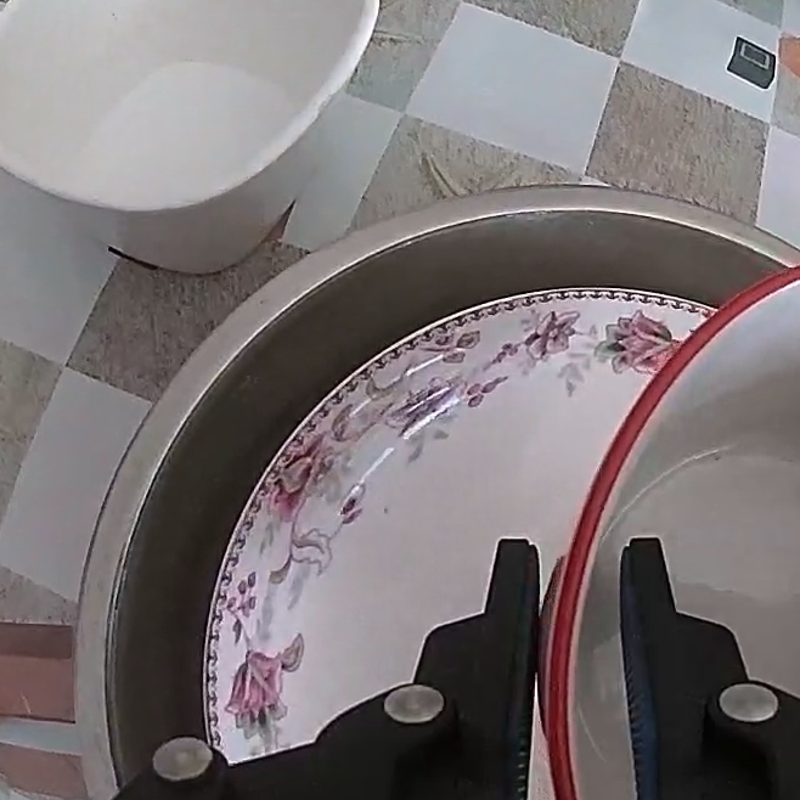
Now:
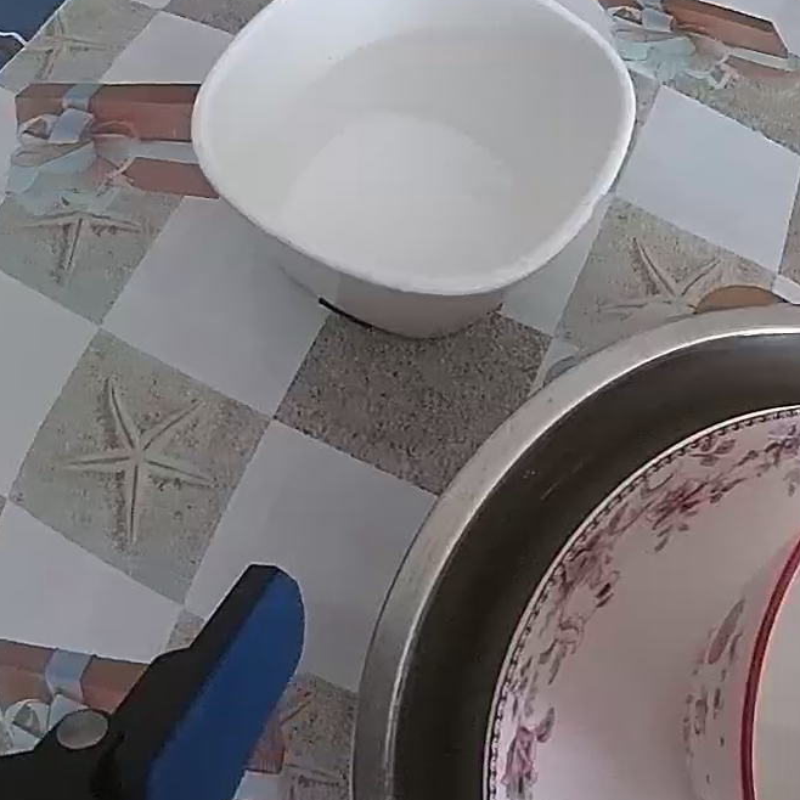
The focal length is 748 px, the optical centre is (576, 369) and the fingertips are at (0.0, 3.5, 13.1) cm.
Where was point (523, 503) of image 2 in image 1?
[260, 421]
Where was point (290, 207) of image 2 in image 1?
[67, 159]
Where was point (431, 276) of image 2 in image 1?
[167, 196]
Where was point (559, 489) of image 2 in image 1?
[294, 401]
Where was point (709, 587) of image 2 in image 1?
[487, 505]
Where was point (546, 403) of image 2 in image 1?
[260, 303]
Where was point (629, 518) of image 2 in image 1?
[360, 423]
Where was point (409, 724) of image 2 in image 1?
[127, 647]
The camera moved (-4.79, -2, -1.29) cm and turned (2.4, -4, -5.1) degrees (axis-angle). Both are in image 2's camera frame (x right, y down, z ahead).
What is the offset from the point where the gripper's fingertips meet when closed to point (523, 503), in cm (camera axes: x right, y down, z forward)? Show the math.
Same point in image 1: (260, 421)
Lens distortion: too large to triangulate
Depth by eye ≈ 15.8 cm
Right of the camera = (x - centre x) * depth / focal length = (523 - 576) * 15.8 / 748 = -1.1 cm
Down from the camera = (y - centre y) * depth / focal length = (503 - 369) * 15.8 / 748 = 2.8 cm
Offset = (right, down, depth) - fingertips = (-1.1, 2.8, 15.8) - (0.0, 3.5, 13.1) = (-1.1, -0.7, 2.7) cm
If I closed now, would that point be between the fingertips? no
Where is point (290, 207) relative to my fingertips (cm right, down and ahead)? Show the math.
Same point in image 1: (67, 159)
Lens distortion: too large to triangulate
Depth by eye ≈ 22.7 cm
Right of the camera ≈ -9.3 cm
Down from the camera ≈ -5.3 cm
Offset = (right, down, depth) - fingertips = (-9.3, -5.3, 22.7) - (0.0, 3.5, 13.1) = (-9.3, -8.8, 9.6) cm
If I closed now, would that point be between the fingertips? no
